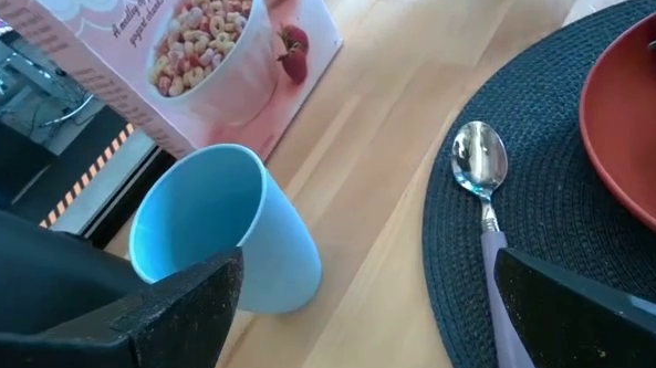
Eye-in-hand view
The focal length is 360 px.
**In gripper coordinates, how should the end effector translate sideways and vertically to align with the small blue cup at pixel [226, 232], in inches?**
Left: 3.0 in, then down: 1.6 in.

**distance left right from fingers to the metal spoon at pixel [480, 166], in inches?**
Right: 3.3 in.

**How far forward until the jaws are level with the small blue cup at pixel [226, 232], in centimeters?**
10.3 cm.

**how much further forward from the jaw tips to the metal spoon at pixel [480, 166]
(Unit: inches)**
4.9 in.

